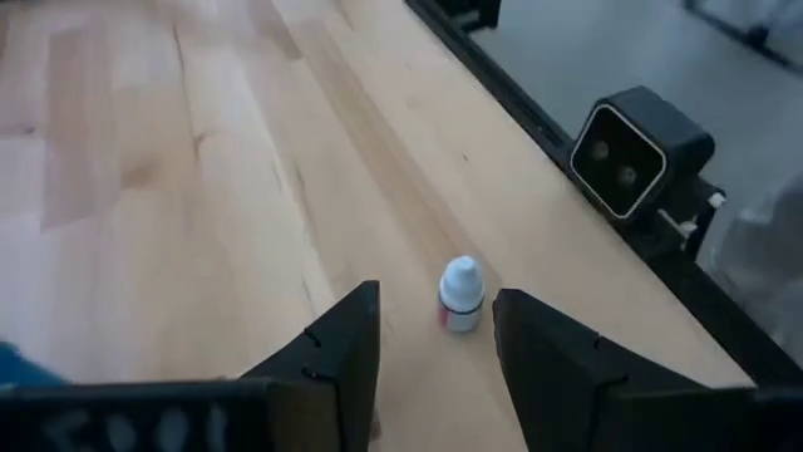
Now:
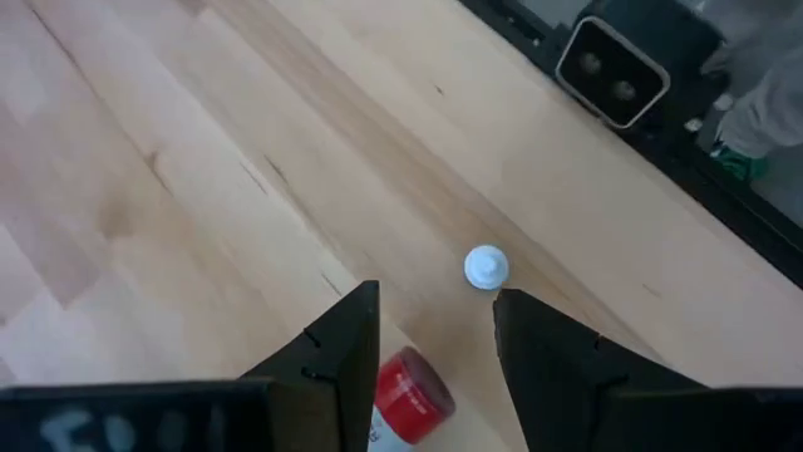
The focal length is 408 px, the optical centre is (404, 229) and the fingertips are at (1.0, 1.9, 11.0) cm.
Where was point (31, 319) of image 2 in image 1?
[6, 231]
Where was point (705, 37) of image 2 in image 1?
[702, 137]
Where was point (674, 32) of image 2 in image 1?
[675, 128]
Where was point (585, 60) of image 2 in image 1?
[595, 148]
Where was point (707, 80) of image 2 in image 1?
[701, 181]
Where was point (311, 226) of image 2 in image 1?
[309, 230]
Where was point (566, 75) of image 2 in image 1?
[577, 166]
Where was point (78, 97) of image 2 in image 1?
[169, 87]
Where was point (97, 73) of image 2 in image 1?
[194, 77]
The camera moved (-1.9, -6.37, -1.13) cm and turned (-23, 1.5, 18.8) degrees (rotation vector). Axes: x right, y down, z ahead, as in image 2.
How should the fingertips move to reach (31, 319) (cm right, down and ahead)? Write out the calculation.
Match in image 1: (6, 231)
Lens distortion: small
Corrected for the turn = (6, 231) rotated by (23, -1.5, -18.8) degrees = (-25, 202)
Parallax in y = 202 - 319 = -117 px
Pixels from centre = 202 - 229 = -27 px
Depth = (focal length · move down - pixels from centre · move ahead) / parallax = (408 · (-6.37) - (-27) · (-1.13)) / (-117) = (-2598.96 - 30.51) / (-117) = -2629.47 / (-117) = 22.5 cm
Right of the camera ≈ -20.9 cm
Down from the camera ≈ 5.0 cm
From the fingertips = (right, down, depth) - fingertips = (-20.9, 5.0, 22.5) - (1.0, 1.9, 11.0) = (-21.9, 3.1, 11.5) cm
Between the fingers? no
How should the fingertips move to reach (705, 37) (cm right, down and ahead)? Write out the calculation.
Match in image 1: (702, 137)
Lens distortion: small
Corrected for the turn = (702, 137) rotated by (23, -1.5, -18.8) degrees = (674, -181)
Parallax in y = -181 - 37 = -218 px
Pixels from centre = -181 - 229 = -410 px
Depth = (focal length · move down - pixels from centre · move ahead) / parallax = (408 · (-6.37) - (-410) · (-1.13)) / (-218) = (-2598.96 - 463.3) / (-218) = -3062.26 / (-218) = 14.0 cm
Right of the camera ≈ 10.5 cm
Down from the camera ≈ -6.7 cm
From the fingertips = (right, down, depth) - fingertips = (10.5, -6.7, 14.0) - (1.0, 1.9, 11.0) = (9.5, -8.6, 3.0) cm
Between the fingers? no
